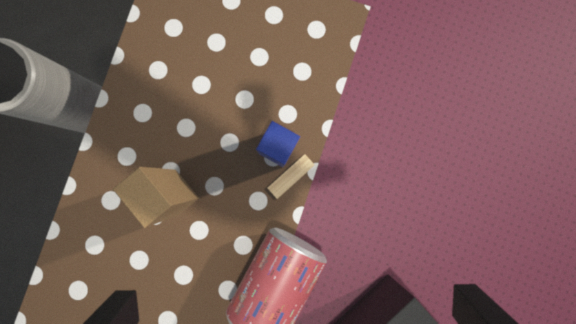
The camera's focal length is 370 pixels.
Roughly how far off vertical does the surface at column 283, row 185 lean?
90 degrees
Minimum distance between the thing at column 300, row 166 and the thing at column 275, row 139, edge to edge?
0.6 cm
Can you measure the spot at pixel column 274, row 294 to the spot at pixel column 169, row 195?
14.8 cm
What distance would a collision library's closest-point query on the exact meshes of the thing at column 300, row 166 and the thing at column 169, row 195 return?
8.5 cm
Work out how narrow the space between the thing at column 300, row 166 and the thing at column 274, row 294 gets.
3.7 cm
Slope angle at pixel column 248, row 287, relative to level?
53 degrees
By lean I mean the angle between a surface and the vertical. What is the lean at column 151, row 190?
90 degrees
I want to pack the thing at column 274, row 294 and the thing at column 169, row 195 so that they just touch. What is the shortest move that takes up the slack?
9.3 cm
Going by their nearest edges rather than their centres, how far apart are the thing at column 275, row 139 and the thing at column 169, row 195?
9.2 cm
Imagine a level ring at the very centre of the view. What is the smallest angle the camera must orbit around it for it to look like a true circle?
3 degrees
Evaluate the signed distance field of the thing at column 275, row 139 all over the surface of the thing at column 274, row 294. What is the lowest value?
7.1 cm
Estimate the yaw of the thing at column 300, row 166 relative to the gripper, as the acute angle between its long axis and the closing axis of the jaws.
41 degrees
